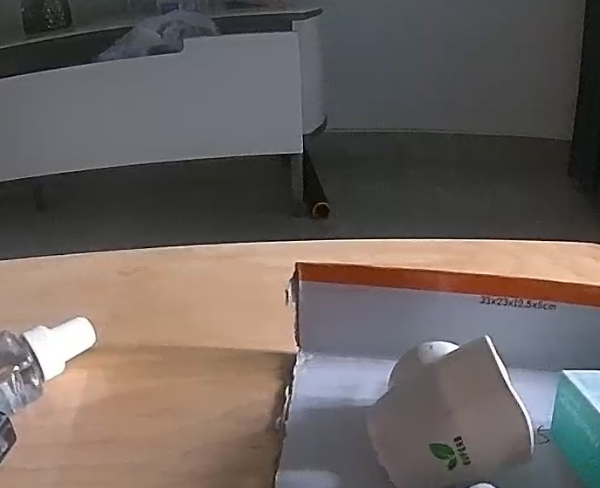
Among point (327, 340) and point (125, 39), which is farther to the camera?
point (125, 39)

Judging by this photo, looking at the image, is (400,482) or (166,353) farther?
(166,353)

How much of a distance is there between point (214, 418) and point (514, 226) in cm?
112.9

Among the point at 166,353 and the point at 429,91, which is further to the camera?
the point at 429,91

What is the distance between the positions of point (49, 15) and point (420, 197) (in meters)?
0.857

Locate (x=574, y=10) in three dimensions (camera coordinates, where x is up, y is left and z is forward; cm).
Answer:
(59.9, -67.6, 143.5)

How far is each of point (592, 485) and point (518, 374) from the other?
0.310 ft

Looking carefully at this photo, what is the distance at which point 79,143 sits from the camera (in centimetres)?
111.3

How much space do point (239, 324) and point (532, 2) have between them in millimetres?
1402

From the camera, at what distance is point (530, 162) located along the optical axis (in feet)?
5.243

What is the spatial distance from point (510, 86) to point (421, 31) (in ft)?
0.860

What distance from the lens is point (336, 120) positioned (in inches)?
63.16

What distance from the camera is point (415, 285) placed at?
0.978 ft

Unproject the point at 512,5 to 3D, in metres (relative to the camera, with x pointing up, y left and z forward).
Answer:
(0.589, -0.515, 1.445)

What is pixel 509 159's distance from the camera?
5.252 ft

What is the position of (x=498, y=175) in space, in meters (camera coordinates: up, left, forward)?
(0.177, -0.472, 1.515)

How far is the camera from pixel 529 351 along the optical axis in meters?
0.299

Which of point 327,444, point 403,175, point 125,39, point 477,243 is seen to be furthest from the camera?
point 403,175

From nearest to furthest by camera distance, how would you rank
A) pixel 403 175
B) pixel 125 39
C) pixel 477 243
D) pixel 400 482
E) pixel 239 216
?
pixel 400 482 → pixel 477 243 → pixel 125 39 → pixel 239 216 → pixel 403 175

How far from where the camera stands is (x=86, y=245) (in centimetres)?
125.0

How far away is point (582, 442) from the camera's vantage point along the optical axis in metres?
0.224

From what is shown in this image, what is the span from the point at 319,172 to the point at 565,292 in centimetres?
124.9

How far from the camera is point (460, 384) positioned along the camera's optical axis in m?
0.215
